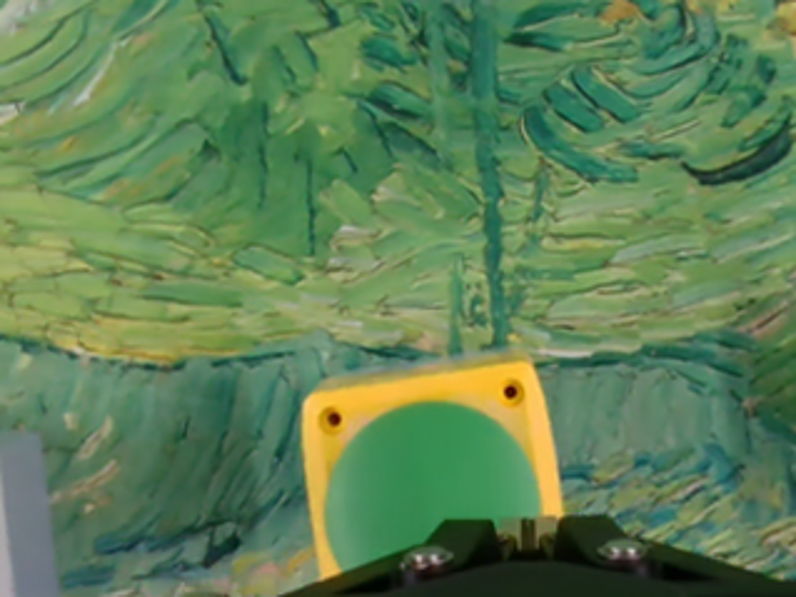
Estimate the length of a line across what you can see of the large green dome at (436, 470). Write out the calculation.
True span ≈ 5.5 cm
Opposite edges: (327, 502), (517, 447)
Span in the image = √((517 - 327)² + (502 - 447)²) = 198 px
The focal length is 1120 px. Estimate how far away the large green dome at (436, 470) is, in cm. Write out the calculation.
Depth = focal length · true span / span in the image = 1120 · 5.5 / 198 = 31.1 cm
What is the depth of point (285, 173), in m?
0.398
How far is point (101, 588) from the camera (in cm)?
39.4
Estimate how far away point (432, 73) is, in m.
0.400
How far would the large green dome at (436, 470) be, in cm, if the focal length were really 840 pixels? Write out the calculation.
Depth = focal length · true span / span in the image = 840 · 5.5 / 198 = 23.3 cm
